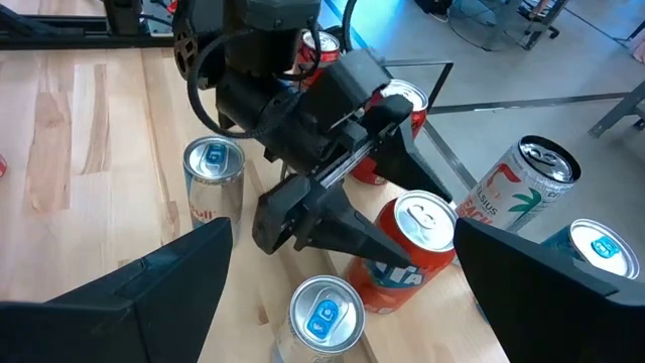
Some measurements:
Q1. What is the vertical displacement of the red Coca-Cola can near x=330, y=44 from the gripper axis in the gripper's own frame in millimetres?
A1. Up by 71 millimetres

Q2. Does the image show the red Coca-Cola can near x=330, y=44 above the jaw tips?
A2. Yes

